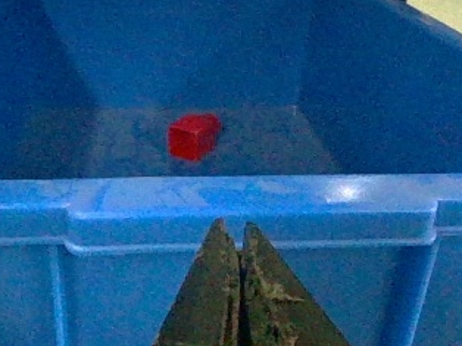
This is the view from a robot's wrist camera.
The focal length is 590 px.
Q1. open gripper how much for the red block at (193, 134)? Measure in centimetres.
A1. 5.3

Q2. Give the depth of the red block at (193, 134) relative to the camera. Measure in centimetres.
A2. 56.0

